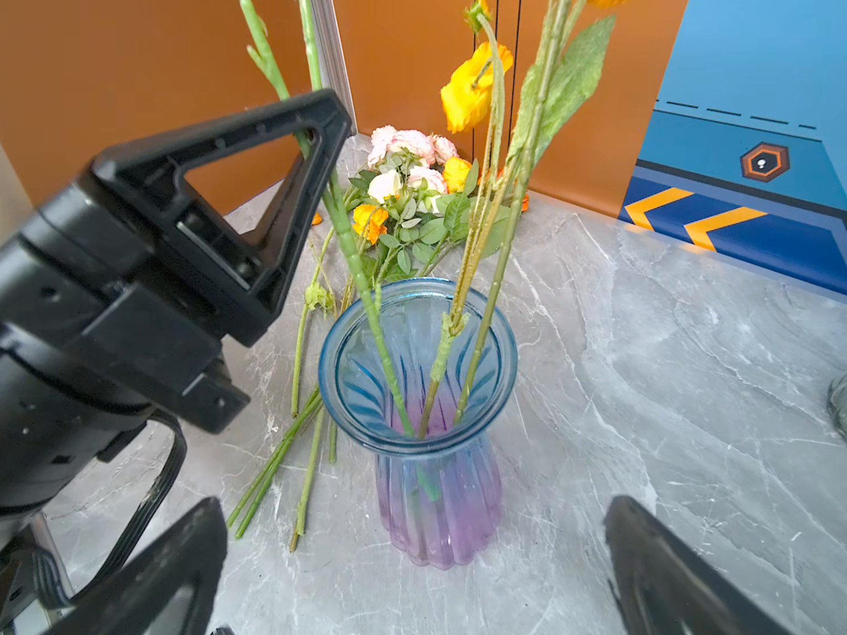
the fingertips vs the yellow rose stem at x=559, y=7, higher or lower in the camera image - lower
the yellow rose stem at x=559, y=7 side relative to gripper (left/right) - right
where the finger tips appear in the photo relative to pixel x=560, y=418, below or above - below
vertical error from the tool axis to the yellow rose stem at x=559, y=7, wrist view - up: 4 inches
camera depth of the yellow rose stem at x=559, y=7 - 6 inches
